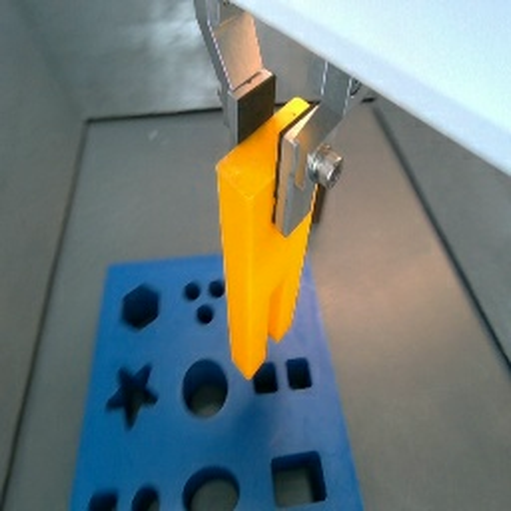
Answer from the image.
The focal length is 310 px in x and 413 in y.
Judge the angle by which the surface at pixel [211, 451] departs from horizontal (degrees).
approximately 0°
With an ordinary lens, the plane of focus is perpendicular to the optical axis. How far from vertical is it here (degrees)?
approximately 51°
